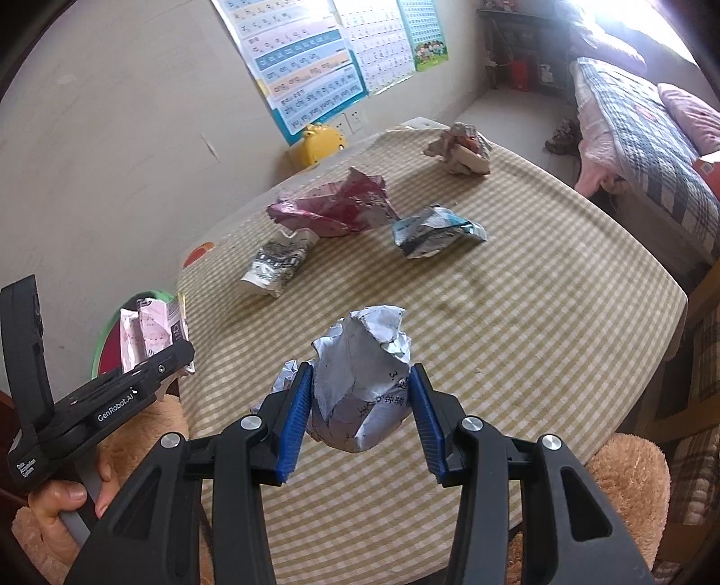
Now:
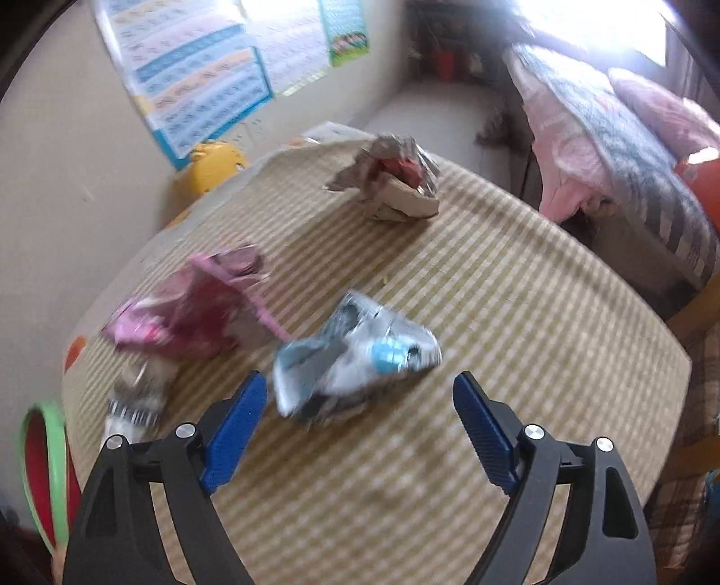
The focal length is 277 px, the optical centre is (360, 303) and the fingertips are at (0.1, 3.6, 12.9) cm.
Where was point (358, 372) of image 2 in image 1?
[440, 221]
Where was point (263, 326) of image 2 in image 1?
[387, 211]
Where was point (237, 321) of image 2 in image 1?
[368, 210]
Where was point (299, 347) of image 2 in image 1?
[407, 218]
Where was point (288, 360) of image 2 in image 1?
[400, 225]
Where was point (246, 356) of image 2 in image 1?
[369, 234]
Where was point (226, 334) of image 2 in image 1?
[358, 219]
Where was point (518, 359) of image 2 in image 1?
[534, 247]
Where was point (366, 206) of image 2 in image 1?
[447, 165]
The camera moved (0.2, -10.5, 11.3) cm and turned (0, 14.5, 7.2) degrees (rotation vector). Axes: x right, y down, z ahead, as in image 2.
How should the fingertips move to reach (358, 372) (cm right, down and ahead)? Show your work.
Match in image 1: (440, 221)
Lens distortion: too large to triangulate
Depth by eye ≈ 12.0 cm
Right of the camera = (x - centre x) × depth / focal length = (358 - 360) × 12.0 / 277 = -0.1 cm
Down from the camera = (y - centre y) × depth / focal length = (372 - 303) × 12.0 / 277 = 3.0 cm
From the fingertips = (right, down, depth) - fingertips = (-0.1, 3.0, 12.0) - (0.1, 3.6, 12.9) = (-0.2, -0.6, -0.9) cm
Between the fingers? yes
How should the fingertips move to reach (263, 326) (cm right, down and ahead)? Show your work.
Match in image 1: (387, 211)
Lens distortion: small
With the camera's turn undone = (387, 211) rotated by (0, -14.5, -7.2) degrees = (305, 212)
Parallax in y = 212 - 326 = -114 px
Pixels from centre = 212 - 303 = -91 px
Depth = (focal length × move down - pixels from centre × move ahead) / parallax = (277 × (-10.5) - (-91) × 11.3) / (-114) = (-2908.5 - (-1028.3)) / (-114) = -1880.2 / (-114) = 16.5 cm
Right of the camera ≈ -6.1 cm
Down from the camera ≈ 1.4 cm
From the fingertips = (right, down, depth) - fingertips = (-6.1, 1.4, 16.5) - (0.1, 3.6, 12.9) = (-6.2, -2.2, 3.6) cm
Between the fingers? no
